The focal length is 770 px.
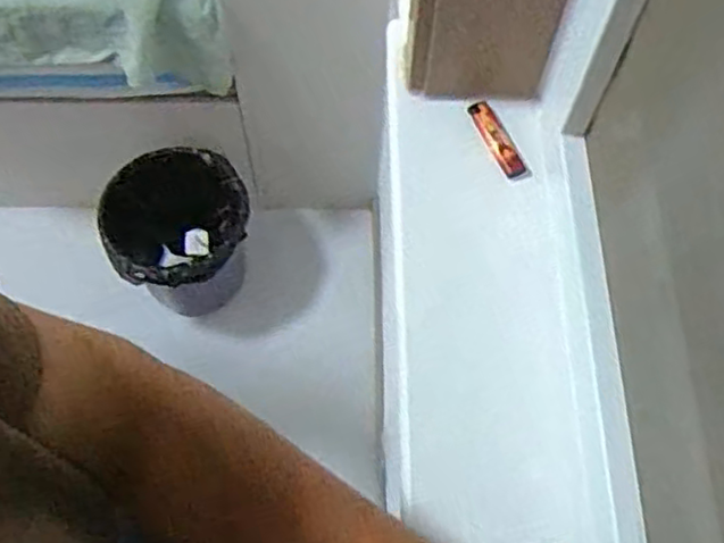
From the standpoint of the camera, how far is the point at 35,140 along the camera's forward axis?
1474 mm

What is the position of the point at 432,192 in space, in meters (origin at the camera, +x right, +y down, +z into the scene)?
(0.071, -0.080, 0.779)

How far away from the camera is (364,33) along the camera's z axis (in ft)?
5.041

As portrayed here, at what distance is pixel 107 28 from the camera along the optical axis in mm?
1148

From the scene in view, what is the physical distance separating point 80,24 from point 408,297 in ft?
2.267

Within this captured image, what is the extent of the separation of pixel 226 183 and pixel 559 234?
84.7 cm

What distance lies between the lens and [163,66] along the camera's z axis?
1.203 m

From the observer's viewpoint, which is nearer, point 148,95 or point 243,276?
point 148,95

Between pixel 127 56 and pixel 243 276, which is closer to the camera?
pixel 127 56

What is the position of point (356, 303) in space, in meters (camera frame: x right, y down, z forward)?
(-0.012, 0.067, 1.600)

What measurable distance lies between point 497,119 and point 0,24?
2.691 feet

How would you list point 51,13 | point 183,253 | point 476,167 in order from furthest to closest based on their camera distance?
point 183,253 > point 51,13 > point 476,167

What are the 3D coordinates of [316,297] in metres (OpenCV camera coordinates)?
(-0.094, 0.053, 1.602)

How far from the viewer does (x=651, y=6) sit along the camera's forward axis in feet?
1.575

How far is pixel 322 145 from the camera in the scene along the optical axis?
5.313ft

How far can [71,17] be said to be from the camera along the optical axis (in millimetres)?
1129

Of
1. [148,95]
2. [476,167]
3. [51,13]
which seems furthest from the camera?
[148,95]

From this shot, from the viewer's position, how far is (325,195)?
1.659 m

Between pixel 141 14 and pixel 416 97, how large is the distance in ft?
2.010

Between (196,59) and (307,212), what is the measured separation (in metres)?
0.525

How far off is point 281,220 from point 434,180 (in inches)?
36.00

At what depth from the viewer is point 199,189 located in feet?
4.738
